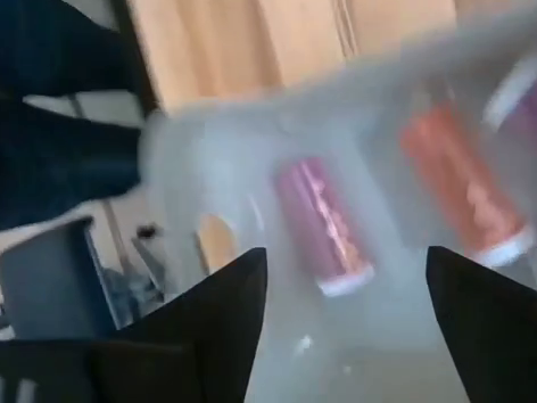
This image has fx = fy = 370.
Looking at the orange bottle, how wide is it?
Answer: 2.4 cm.
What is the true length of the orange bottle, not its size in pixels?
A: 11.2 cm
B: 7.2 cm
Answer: B
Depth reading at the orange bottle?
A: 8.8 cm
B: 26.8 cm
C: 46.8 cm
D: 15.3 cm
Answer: D
